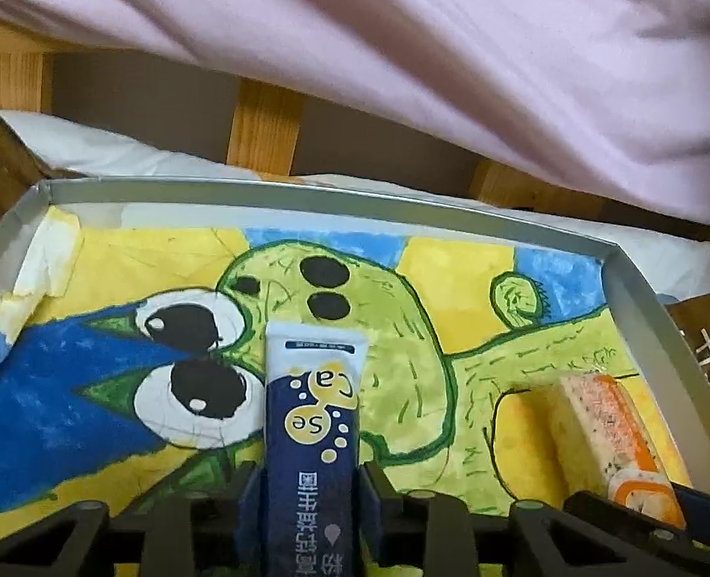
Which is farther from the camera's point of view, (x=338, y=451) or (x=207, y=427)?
(x=207, y=427)

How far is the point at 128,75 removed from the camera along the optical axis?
0.294 metres

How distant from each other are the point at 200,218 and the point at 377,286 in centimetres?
10.2

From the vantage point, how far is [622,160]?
324 millimetres

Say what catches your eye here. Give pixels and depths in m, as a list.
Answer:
- painted tray [644,299]: 0.257 m
- dark-blue sachet [311,425]: 0.144 m

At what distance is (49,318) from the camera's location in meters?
0.193

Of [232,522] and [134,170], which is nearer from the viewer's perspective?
[232,522]

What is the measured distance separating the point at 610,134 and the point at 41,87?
1.327 ft

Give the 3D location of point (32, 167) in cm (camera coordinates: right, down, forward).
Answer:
(-18.1, -7.7, 23.3)

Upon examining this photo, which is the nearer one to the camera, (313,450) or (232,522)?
(232,522)

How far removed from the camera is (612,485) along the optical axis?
152 mm

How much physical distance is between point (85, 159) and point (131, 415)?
179 mm

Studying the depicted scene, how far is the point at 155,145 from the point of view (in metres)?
0.321

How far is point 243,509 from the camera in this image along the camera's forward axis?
0.102 metres

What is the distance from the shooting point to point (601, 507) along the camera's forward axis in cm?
14.1

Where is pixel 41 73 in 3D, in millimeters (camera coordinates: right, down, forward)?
(-208, -157, 265)

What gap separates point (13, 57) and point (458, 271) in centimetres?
32.6

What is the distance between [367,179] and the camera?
357 millimetres
